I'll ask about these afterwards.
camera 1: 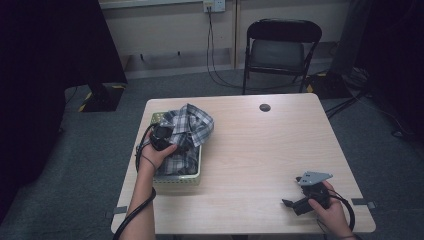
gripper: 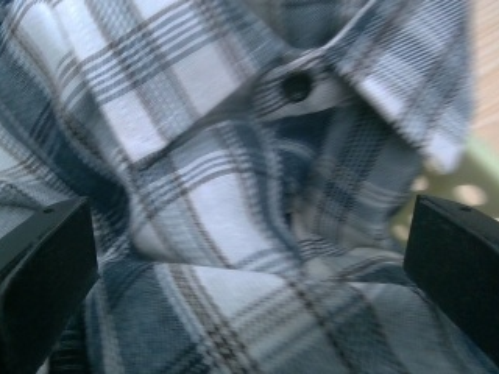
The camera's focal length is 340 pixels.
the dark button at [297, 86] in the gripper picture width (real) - 0.010 metres
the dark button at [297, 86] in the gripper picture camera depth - 0.114 metres
